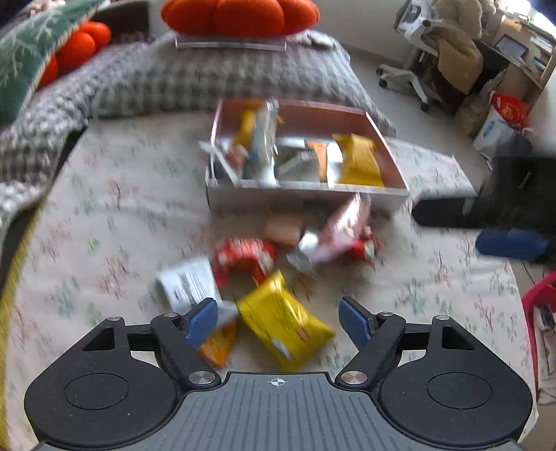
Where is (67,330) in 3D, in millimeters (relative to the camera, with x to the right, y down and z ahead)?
(-218, 93, 189)

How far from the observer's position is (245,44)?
410 millimetres

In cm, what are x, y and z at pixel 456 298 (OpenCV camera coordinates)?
(22.3, 7.4, 26.5)

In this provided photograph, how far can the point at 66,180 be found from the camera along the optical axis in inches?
11.09

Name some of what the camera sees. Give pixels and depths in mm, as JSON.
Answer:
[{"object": "yellow packet", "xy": [283, 321], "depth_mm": 208}, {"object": "box", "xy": [306, 198], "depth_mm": 288}]

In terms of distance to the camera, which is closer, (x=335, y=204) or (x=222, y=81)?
(x=335, y=204)

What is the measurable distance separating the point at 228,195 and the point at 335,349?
0.19 m

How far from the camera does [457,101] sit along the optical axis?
1412 millimetres

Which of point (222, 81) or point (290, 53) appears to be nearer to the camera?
point (222, 81)

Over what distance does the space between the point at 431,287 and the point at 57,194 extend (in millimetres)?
515

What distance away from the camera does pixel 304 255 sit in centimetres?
25.4

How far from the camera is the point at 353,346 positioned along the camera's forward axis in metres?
0.23

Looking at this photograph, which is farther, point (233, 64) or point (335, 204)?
point (233, 64)

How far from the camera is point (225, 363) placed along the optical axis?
20.8 centimetres

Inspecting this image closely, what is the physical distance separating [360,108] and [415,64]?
1794 mm

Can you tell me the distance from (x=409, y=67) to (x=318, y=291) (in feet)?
7.17

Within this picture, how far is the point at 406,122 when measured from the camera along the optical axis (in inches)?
44.52

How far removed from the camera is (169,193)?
0.30 meters
